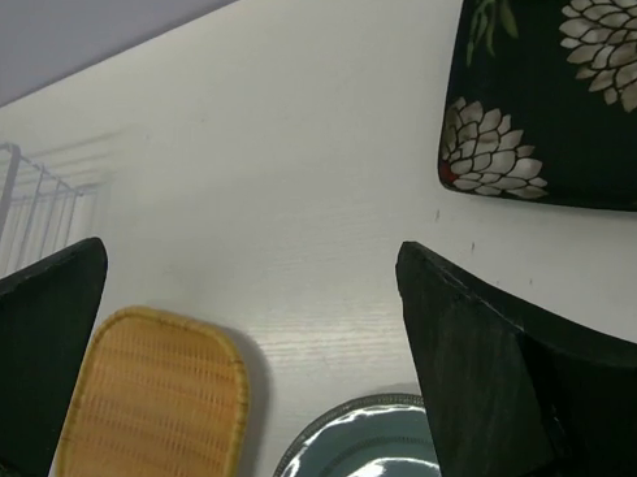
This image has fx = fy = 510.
Which direction, right or left, would you tug the woven tan plate at column 155, row 411 to get it nearer the middle of the image?
=> Right.
If the black floral plate at column 570, row 99 must leave the photo by the nearest side, which way does it travel, left or right?
=> Right.
With pixel columns counted from the left edge, is the centre column minus the woven tan plate at column 155, row 411's column positive or negative?
=> Positive.
To bring the black floral plate at column 570, row 99 to the middle of the view, should the image content be dragged right or left?
=> Left.
